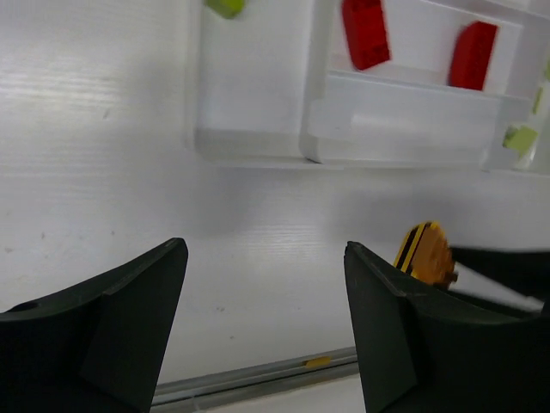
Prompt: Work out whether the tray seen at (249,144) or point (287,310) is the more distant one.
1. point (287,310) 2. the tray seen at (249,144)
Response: 1

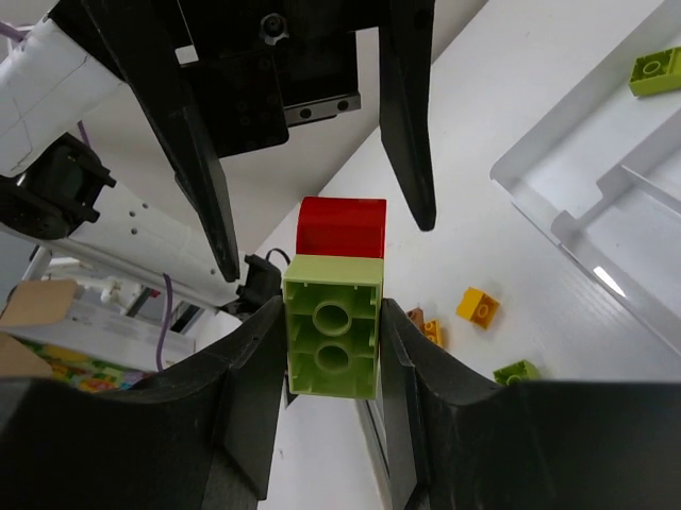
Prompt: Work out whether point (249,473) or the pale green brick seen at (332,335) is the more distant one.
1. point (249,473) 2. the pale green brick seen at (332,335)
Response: 2

